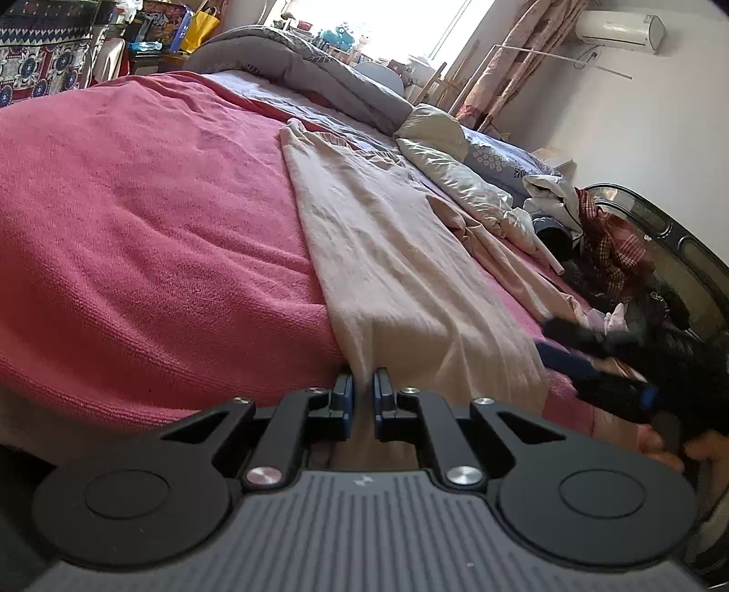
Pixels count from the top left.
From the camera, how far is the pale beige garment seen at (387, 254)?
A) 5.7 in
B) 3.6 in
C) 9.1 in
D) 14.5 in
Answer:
C) 9.1 in
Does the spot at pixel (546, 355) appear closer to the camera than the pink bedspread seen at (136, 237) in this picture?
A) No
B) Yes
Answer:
A) No
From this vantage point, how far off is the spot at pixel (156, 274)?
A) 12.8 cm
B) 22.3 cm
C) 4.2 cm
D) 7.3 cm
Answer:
A) 12.8 cm
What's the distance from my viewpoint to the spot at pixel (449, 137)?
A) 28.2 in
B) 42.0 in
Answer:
B) 42.0 in
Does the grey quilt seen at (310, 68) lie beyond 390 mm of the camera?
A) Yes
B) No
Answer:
A) Yes
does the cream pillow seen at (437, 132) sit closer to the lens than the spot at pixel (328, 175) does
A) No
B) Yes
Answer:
A) No
